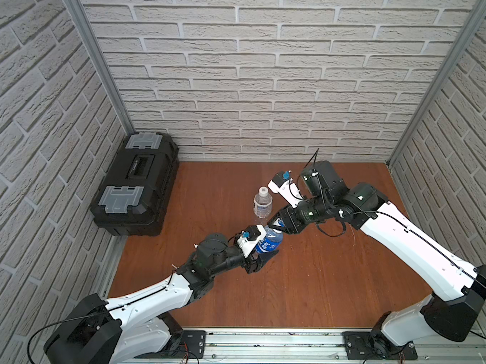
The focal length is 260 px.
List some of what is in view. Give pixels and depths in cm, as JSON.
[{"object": "clear labelled standing bottle", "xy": [263, 204], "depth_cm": 87.1}, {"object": "black plastic toolbox", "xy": [133, 198], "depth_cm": 87.0}, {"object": "aluminium base rail", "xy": [255, 354], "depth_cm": 74.0}]
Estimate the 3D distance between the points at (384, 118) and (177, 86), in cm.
85.3
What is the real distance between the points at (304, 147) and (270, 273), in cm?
60.0
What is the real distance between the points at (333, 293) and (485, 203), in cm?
52.2
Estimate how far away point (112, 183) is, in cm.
92.7
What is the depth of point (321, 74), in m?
0.95
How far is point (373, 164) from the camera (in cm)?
124.0
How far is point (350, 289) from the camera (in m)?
0.87
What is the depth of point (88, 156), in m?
0.86
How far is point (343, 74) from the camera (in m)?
0.94
